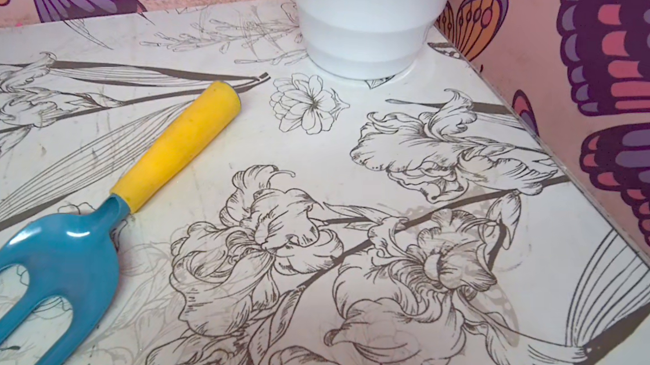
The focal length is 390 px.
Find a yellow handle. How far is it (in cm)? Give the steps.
Position in the image: (216, 107)
Opposite edges: (124, 199), (233, 90)
Size in pixels = sqrt((233 - 124)^2 + (199 - 90)^2) = 154 px
True size ≈ 9.5 cm
Depth = focal length * true size / size in pixels = 390 * 9.5 / 154 = 24.1 cm
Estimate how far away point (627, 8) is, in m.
0.243
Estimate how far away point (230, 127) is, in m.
0.268
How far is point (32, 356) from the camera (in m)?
0.177
